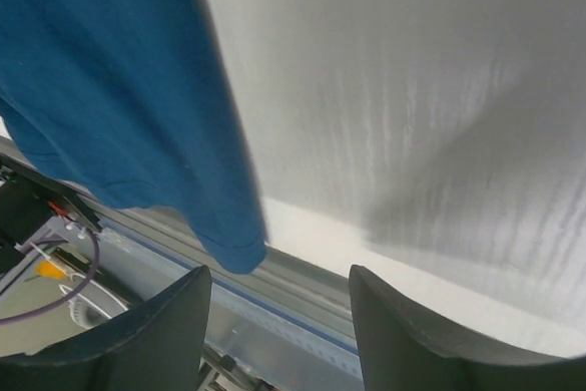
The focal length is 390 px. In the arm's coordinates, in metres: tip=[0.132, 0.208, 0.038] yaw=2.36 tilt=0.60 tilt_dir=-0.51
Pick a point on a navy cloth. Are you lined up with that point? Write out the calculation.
Navy cloth: pixel (101, 74)
Spot straight below the gripper: (318, 216)
Error right in the image ≈ -0.095 m
Error up in the image ≈ 0.038 m
Image right, in the arm's axes = (cos(yaw), sin(yaw)) = (cos(2.36), sin(2.36)) = (-0.710, 0.704)
Image up, in the arm's axes = (-sin(yaw), cos(yaw)) = (-0.704, -0.710)
Move = error right * image right + error up * image up = -0.095 * (-0.710, 0.704) + 0.038 * (-0.704, -0.710) = (0.041, -0.094) m
Goal = tip + move = (0.132, 0.208) + (0.041, -0.094) = (0.173, 0.114) m
Distance to move = sqrt(0.041^2 + (-0.094)^2) = 0.103 m
Lined up (within 0.02 m)? 0.103 >= 0.02, so no
